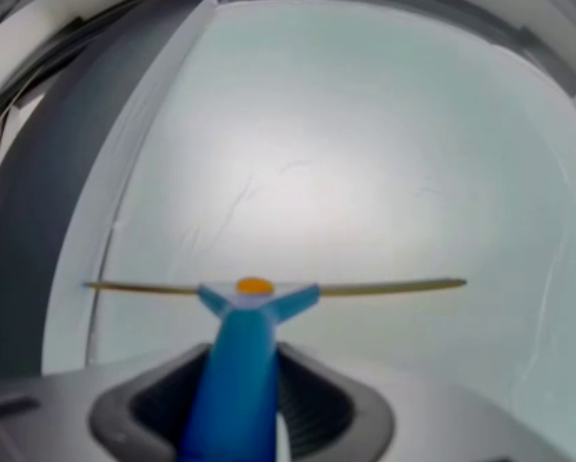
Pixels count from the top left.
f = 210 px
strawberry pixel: Not in the image
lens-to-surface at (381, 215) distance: 20 cm
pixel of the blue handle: (232, 407)
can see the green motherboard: No
